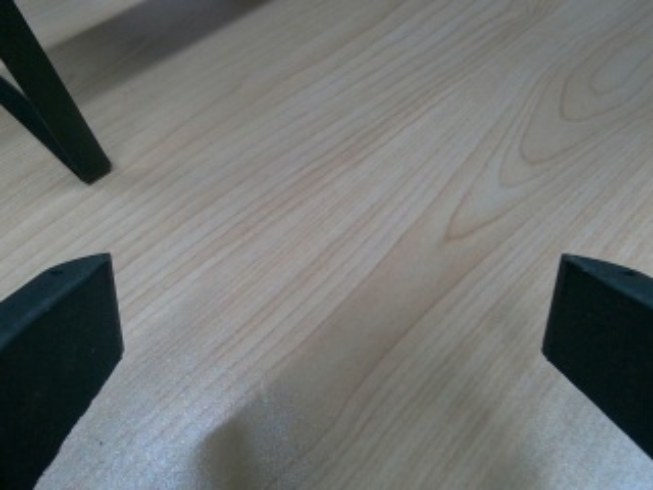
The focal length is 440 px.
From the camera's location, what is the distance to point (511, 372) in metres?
0.160

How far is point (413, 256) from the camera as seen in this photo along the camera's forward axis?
0.636 ft

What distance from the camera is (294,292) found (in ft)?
0.610

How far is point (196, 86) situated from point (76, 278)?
0.249 metres

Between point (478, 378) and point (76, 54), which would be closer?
point (478, 378)

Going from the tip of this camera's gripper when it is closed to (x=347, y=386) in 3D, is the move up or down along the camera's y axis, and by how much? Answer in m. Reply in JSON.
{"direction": "down", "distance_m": 0.043}

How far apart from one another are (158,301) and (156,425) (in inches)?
2.13

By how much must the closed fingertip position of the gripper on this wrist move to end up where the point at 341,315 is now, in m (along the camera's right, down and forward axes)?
(0.007, 0.020, 0.064)

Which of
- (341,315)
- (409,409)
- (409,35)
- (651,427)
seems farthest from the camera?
(409,35)

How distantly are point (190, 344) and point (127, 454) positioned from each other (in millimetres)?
45

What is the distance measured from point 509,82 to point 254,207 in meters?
0.166

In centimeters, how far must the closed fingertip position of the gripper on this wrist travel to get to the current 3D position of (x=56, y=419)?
6.6

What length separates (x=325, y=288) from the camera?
0.612ft

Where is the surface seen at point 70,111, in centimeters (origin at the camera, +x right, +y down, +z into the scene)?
(-12.7, -6.6, 20.8)

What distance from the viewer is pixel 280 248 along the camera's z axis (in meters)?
0.202

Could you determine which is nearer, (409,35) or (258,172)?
(258,172)

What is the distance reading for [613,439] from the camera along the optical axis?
145 millimetres

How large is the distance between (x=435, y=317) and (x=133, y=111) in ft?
0.759

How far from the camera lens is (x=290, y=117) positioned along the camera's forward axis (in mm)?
263

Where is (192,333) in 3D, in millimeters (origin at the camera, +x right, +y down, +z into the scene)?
(-55, 36, 177)

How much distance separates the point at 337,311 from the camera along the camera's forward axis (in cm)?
18.0

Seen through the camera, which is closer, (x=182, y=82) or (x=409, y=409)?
(x=409, y=409)

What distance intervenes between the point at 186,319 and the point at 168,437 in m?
0.048

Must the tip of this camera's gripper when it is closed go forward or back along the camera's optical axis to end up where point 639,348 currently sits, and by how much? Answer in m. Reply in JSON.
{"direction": "back", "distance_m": 0.037}

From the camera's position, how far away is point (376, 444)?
0.484 feet

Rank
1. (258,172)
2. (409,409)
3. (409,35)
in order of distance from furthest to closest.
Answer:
1. (409,35)
2. (258,172)
3. (409,409)

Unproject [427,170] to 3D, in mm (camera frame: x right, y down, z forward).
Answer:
(49, -37, 226)
